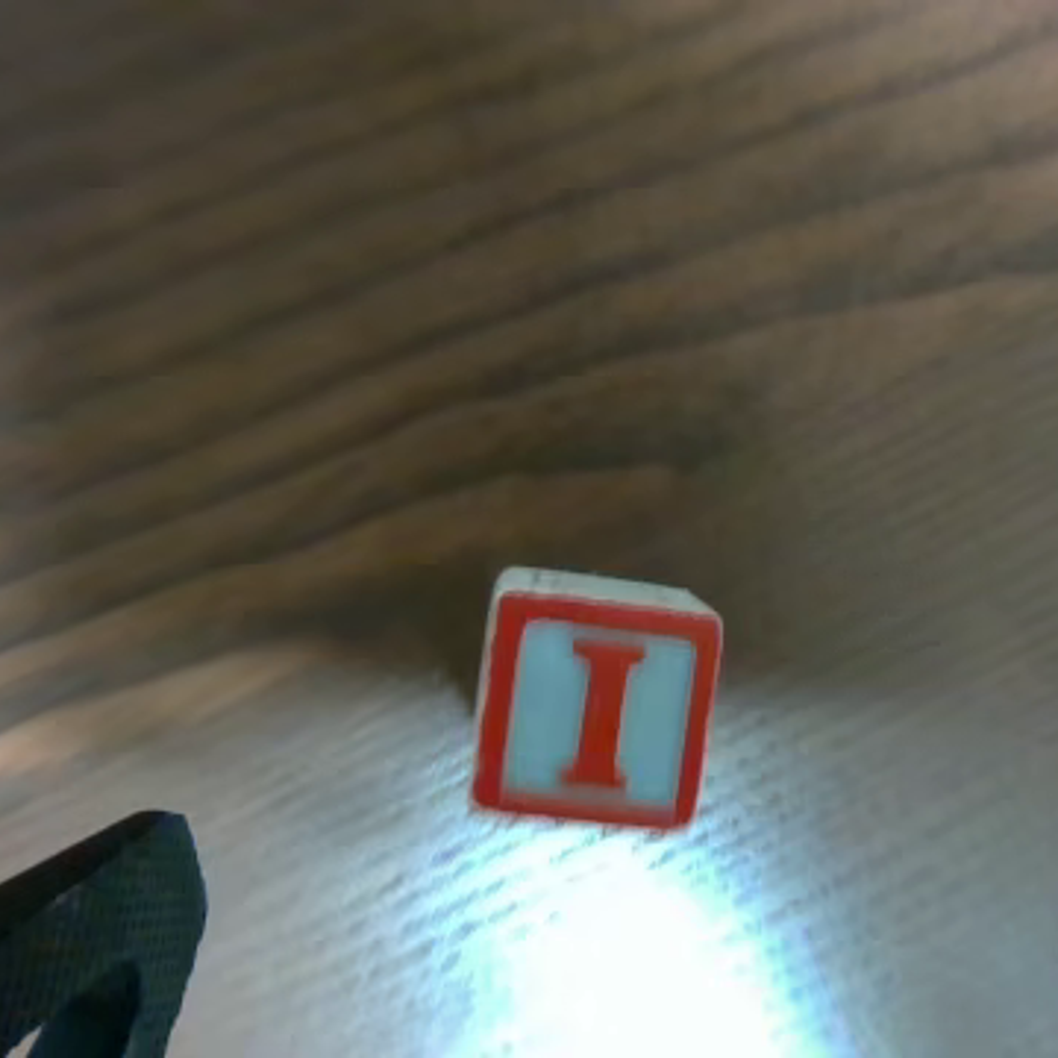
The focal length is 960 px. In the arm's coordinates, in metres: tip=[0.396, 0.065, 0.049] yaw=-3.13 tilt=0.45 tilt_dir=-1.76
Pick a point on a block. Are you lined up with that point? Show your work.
Block: pixel (603, 645)
Spot straight below the gripper: (598, 786)
Offset right in the picture ≈ 0.001 m
Offset up in the picture ≈ 0.019 m
Picture right, in the arm's axes = (cos(yaw), sin(yaw)) = (cos(-3.13), sin(-3.13)) = (-1.000, -0.012)
Picture up, in the arm's axes = (-sin(yaw), cos(yaw)) = (0.012, -1.000)
Move = offset right × picture right + offset up × picture up = 0.001 × (-1.000, -0.012) + 0.019 × (0.012, -1.000) = (-0.001, -0.019) m
New position = tip + move = (0.396, 0.065) + (-0.001, -0.019) = (0.395, 0.046) m
Length of the move = √((-0.001)² + (-0.019)²) = 0.019 m
Lined up (within 0.02 m)? 0.019 < 0.02, so yes
